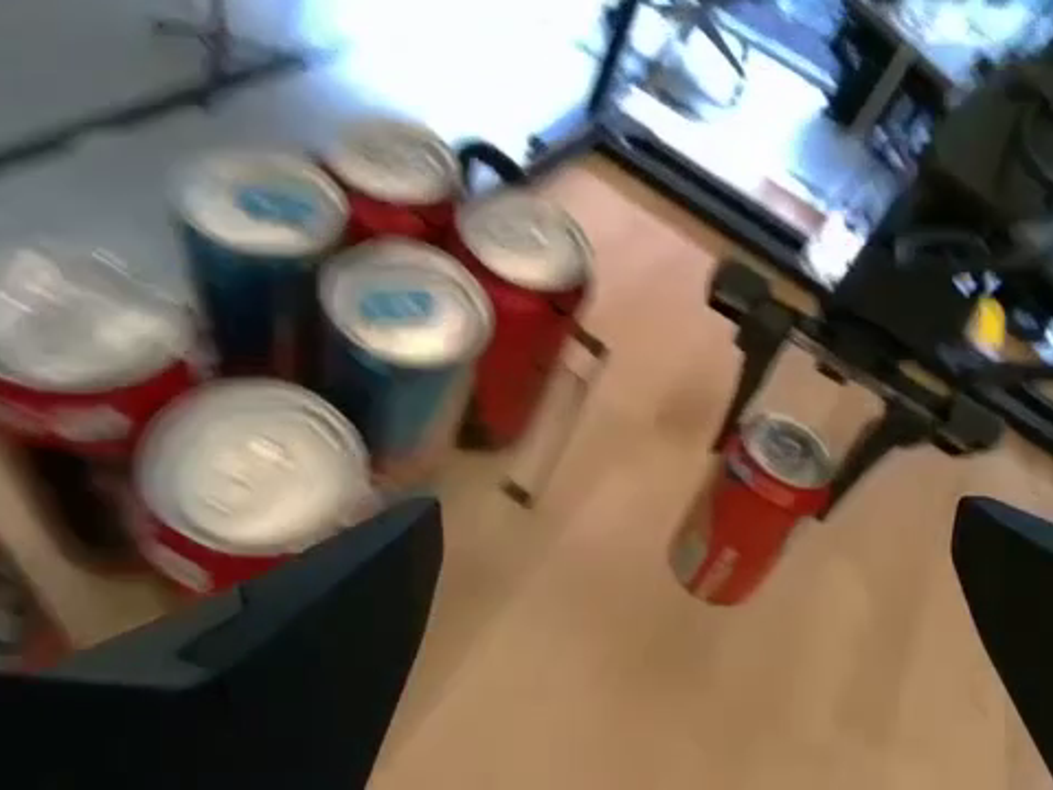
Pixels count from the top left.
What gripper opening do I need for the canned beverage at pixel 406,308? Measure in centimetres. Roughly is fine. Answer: For the canned beverage at pixel 406,308, the width is 5 centimetres.
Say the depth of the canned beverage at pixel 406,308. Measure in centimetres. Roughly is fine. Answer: The z-distance from the camera to the canned beverage at pixel 406,308 is 23 centimetres.
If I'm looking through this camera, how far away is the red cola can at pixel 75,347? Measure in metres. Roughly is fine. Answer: From where the picture was taken, the red cola can at pixel 75,347 is about 0.19 metres away.
